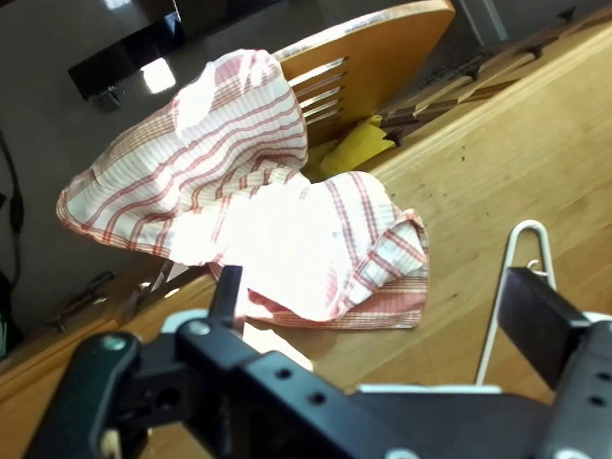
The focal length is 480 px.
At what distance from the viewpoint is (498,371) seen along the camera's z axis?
0.56m

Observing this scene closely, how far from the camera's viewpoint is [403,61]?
0.54 metres

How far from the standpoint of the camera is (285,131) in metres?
0.51

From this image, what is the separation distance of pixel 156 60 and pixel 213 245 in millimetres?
856

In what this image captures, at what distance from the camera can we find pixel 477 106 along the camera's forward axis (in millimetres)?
512

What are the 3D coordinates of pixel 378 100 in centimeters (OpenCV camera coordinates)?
(9.8, -17.6, 65.1)

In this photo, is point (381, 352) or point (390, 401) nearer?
point (390, 401)

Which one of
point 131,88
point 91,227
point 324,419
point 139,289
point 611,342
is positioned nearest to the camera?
point 324,419

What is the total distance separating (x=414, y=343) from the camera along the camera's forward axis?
0.54 metres

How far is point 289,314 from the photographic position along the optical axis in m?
0.49

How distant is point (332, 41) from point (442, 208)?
20.8 cm

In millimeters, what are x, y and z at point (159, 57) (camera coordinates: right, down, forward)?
(-355, -416, 1138)

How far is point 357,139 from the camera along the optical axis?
728mm

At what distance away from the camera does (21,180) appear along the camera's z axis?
3.819 ft

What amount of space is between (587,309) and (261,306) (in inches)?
14.85

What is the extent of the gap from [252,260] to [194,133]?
0.452 ft

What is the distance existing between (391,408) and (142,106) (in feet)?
4.02

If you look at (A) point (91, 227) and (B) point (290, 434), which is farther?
(A) point (91, 227)

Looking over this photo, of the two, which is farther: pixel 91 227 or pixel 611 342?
pixel 91 227

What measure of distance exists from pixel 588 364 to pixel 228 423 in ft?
0.24

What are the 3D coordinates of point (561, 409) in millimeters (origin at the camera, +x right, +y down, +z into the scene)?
(43, 31, 83)

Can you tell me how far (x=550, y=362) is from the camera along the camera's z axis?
13.4 centimetres

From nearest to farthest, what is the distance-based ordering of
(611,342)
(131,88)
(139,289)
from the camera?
(611,342), (139,289), (131,88)
